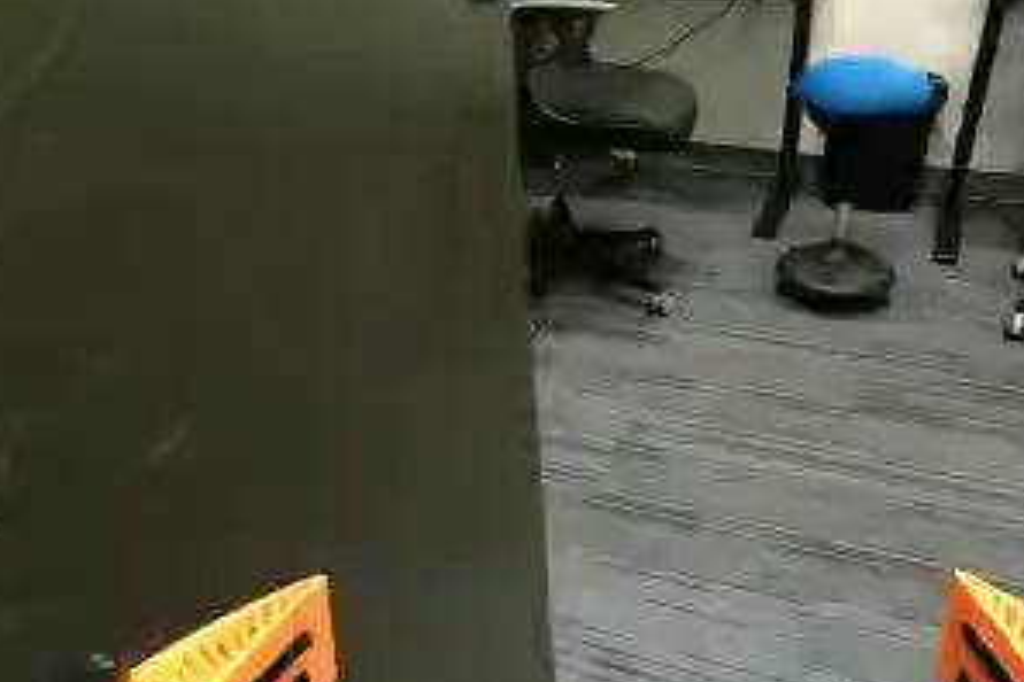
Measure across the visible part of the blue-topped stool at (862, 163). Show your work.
Physical span: about 59.3 cm
Endpoints: (849, 307), (873, 60)
Span in pixels = sqrt((873 - 849)^2 + (307 - 60)^2) = 248 px
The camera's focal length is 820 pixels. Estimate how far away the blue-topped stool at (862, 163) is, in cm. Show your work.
Depth = focal length * physical span / span in pixels = 820 * 59.3 / 248 = 196.1 cm
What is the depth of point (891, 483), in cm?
160.9
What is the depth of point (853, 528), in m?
1.504
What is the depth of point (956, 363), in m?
1.967
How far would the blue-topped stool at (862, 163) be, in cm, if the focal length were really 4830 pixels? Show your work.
Depth = focal length * physical span / span in pixels = 4830 * 59.3 / 248 = 1154.9 cm
